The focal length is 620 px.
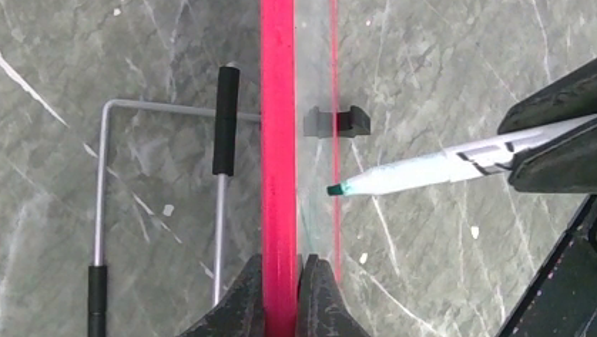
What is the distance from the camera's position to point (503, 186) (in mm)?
500

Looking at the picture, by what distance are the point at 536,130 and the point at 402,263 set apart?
0.295 meters

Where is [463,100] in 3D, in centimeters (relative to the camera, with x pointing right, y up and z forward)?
(13.2, 5.4, 49.1)

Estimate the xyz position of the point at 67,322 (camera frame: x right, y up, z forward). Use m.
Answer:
(-0.128, -0.086, 0.341)

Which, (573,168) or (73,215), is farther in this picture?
(73,215)

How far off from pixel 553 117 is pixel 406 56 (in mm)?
314

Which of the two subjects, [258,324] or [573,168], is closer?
[258,324]

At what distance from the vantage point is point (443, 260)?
0.465 metres

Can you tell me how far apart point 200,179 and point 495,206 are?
0.247 metres

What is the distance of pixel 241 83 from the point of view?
0.404 meters

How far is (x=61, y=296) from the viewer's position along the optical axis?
34.1cm

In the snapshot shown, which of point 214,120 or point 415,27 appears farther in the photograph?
point 415,27

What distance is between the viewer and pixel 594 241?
1.750 feet

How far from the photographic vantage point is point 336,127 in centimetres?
42.0

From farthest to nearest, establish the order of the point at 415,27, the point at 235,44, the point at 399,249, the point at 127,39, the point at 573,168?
the point at 415,27 > the point at 399,249 > the point at 235,44 > the point at 127,39 > the point at 573,168

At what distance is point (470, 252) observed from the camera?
47.7 cm

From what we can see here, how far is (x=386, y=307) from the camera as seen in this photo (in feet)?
1.433

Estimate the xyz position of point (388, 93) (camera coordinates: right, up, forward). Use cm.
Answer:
(6.7, 5.5, 45.7)

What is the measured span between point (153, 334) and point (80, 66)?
6.37 inches

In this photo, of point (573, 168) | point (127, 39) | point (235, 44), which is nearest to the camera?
point (573, 168)

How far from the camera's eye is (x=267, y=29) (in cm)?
11.2

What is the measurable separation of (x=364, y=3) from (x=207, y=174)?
0.177 m

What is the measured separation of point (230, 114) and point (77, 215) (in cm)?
10.9
